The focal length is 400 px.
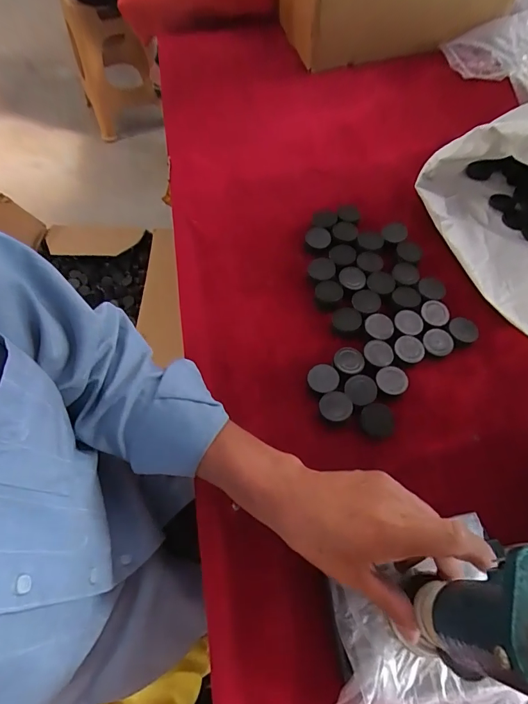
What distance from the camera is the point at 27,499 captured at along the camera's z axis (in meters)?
0.254

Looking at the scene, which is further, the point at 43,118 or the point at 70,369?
the point at 43,118

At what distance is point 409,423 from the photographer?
0.403 metres

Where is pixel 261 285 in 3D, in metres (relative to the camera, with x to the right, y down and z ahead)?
(-0.004, -0.088, 0.539)

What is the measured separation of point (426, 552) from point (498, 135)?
1.487 ft

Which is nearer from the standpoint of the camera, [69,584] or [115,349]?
[69,584]

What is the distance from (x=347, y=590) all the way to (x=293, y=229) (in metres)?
0.423

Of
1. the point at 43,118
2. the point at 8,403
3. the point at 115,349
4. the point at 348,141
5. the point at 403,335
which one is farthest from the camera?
the point at 43,118

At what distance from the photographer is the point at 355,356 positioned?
0.435 m

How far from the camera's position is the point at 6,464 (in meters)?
0.238

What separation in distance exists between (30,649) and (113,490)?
0.585 feet

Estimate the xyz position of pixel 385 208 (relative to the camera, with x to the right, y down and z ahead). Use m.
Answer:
(0.169, -0.200, 0.561)

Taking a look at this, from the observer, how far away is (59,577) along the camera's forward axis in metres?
0.287

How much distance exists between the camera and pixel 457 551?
0.800ft

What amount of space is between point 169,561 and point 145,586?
1.35 inches

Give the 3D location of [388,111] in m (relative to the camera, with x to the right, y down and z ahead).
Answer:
(0.211, -0.407, 0.684)

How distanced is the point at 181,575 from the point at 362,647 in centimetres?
25.3

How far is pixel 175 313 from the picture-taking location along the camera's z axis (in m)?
1.312

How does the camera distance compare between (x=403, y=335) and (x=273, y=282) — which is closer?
(x=403, y=335)

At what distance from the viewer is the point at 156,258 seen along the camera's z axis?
4.136ft

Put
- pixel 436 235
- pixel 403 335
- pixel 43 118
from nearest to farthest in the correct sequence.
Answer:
pixel 403 335, pixel 436 235, pixel 43 118

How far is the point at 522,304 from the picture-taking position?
47.2 cm

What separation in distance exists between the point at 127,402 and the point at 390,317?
296 millimetres
